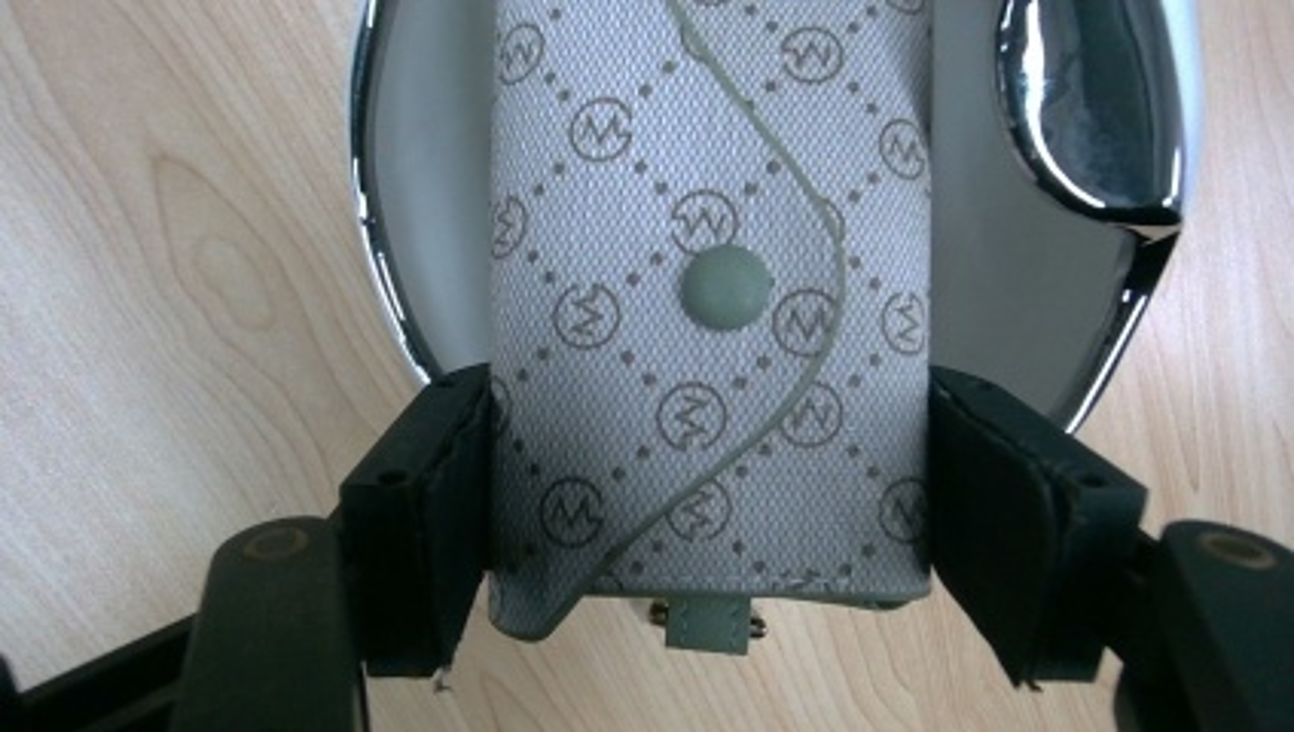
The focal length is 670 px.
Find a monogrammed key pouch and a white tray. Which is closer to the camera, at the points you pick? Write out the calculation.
Monogrammed key pouch: at (709, 306), depth: about 7.9 cm
White tray: at (434, 196), depth: about 11.3 cm
Depths: 7.9 < 11.3
Closer to the camera: monogrammed key pouch
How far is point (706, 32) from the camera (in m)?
0.081
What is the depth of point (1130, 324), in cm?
10.3
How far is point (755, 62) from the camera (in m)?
0.081
